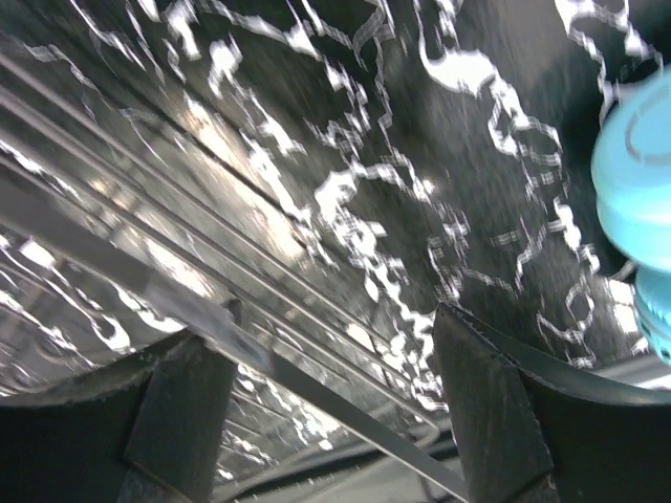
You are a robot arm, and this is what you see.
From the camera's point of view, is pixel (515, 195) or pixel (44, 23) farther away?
pixel (515, 195)

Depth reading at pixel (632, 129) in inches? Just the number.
6.3

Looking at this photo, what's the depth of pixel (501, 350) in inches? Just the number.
3.8

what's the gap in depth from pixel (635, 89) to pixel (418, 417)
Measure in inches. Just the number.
5.6

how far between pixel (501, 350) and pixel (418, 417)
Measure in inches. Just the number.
10.0

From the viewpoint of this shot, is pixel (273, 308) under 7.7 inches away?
No

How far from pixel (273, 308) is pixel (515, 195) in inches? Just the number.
6.1

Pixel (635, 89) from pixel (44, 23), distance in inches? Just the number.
10.0

